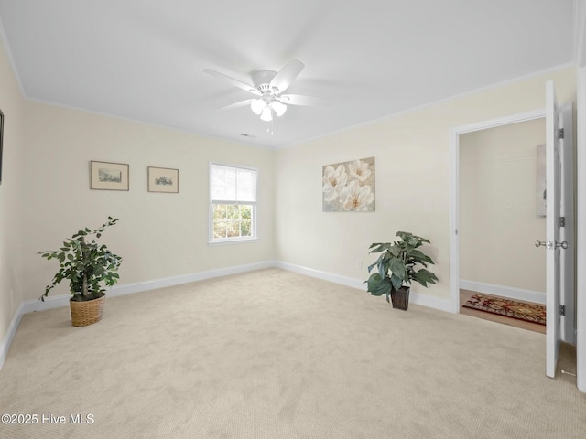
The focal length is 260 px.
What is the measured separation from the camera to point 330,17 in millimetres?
1809

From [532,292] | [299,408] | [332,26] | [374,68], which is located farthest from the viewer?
[532,292]

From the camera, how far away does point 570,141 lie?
7.55 ft

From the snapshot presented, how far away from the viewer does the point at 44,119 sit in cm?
317

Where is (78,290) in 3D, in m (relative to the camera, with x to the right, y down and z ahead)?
(-2.28, 0.75, 2.79)

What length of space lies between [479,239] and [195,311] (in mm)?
4143

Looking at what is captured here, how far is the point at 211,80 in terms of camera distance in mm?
2654

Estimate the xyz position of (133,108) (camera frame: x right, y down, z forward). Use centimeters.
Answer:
(-205, -143, 337)

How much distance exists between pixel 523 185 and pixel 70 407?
5149mm

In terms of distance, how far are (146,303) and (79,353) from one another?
3.93ft

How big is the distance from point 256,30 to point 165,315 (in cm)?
293

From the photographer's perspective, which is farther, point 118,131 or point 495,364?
point 118,131

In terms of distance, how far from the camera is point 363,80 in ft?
8.75

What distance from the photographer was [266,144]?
5242 millimetres

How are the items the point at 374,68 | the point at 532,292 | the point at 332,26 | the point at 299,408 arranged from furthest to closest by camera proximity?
1. the point at 532,292
2. the point at 374,68
3. the point at 332,26
4. the point at 299,408

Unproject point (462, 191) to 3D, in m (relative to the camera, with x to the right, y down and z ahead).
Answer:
(2.66, -0.44, 4.11)

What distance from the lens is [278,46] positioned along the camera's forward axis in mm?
2092

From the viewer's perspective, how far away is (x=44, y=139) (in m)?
3.17

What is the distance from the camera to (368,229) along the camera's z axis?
3916 mm

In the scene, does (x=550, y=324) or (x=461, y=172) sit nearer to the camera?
(x=550, y=324)

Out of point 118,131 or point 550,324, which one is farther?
point 118,131

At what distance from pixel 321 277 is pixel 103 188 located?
354cm

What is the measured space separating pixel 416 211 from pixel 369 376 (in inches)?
87.2
